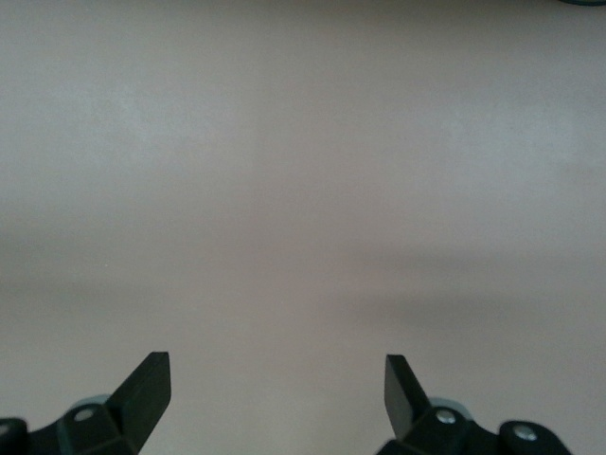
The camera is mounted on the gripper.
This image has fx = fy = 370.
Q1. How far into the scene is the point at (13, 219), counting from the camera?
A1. The point at (13, 219) sits about 54.6cm away.

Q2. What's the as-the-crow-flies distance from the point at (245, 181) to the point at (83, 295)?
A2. approx 31.0cm

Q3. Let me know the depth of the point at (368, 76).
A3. That's 52.9cm.

